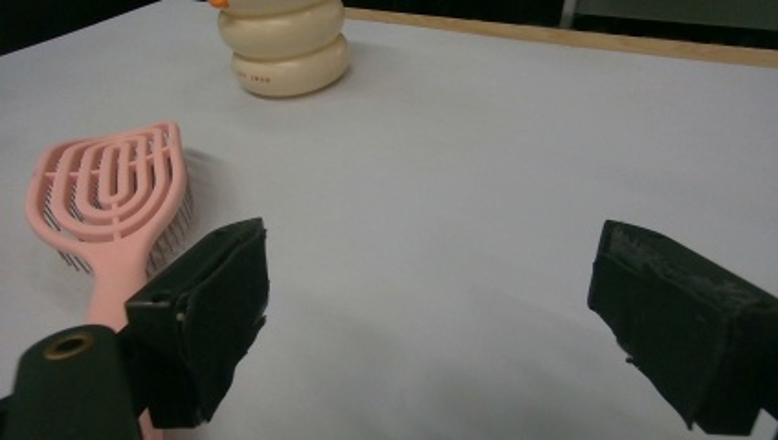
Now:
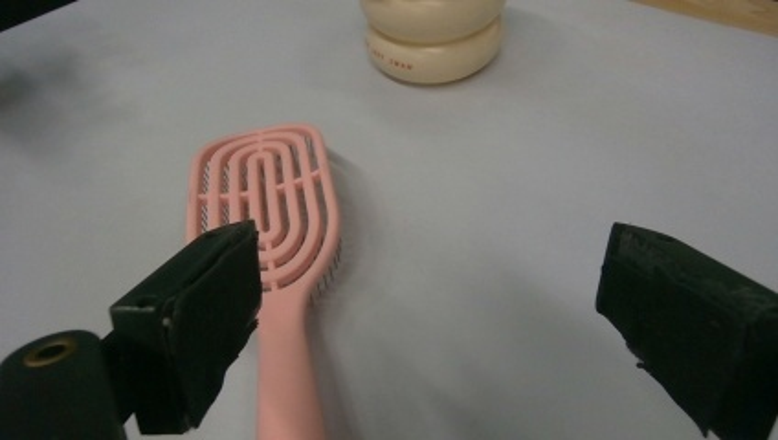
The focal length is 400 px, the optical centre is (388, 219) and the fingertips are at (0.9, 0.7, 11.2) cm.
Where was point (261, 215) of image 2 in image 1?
[110, 185]
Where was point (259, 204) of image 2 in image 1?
[109, 178]
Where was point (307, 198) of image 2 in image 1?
[155, 167]
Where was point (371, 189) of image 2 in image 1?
[231, 173]
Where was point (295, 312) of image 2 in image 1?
[137, 255]
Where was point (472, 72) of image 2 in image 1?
[326, 84]
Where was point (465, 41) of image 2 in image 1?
[313, 54]
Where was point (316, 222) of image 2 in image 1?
[162, 182]
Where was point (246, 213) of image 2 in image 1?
[95, 186]
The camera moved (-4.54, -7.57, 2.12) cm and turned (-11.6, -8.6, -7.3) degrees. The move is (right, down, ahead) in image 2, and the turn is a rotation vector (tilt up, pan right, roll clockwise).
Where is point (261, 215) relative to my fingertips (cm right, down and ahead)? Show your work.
Same point in image 1: (110, 185)
Lens distortion: small
Without the rotation = (110, 185) rotated by (11.6, 8.6, 7.3) degrees = (192, 77)
Parallax in y = 77 − 215 = -138 px
Pixels from centre = 77 − 219 = -142 px
Depth = (focal length × move down − pixels from centre × move ahead) / parallax = (400 × (-7.57) − (-142) × 2.12) / (-138) = (-3028 − (-301.04)) / (-138) = -2726.96 / (-138) = 19.8 cm
Right of the camera = (x − centre x) × depth / focal length = (261 − 388) × 19.8 / 400 = -6.3 cm
Down from the camera = (y − centre y) × depth / focal length = (215 − 219) × 19.8 / 400 = -0.2 cm
From the fingertips = (right, down, depth) − fingertips = (-6.3, -0.2, 19.8) − (0.9, 0.7, 11.2) = (-7.2, -0.9, 8.6) cm
Is that point where the fingertips would close? no
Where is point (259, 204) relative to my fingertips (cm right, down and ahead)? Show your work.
Same point in image 1: (109, 178)
Lens distortion: small
Without the rotation = (109, 178) rotated by (11.6, 8.6, 7.3) degrees = (191, 70)
Parallax in y = 70 − 204 = -134 px
Pixels from centre = 70 − 219 = -149 px
Depth = (focal length × move down − pixels from centre × move ahead) / parallax = (400 × (-7.57) − (-149) × 2.12) / (-134) = (-3028 − (-315.88)) / (-134) = -2712.12 / (-134) = 20.2 cm
Right of the camera = (x − centre x) × depth / focal length = (259 − 388) × 20.2 / 400 = -6.5 cm
Down from the camera = (y − centre y) × depth / focal length = (204 − 219) × 20.2 / 400 = -0.8 cm
From the fingertips = (right, down, depth) − fingertips = (-6.5, -0.8, 20.2) − (0.9, 0.7, 11.2) = (-7.4, -1.5, 9.0) cm
Is that point where the fingertips would close? no
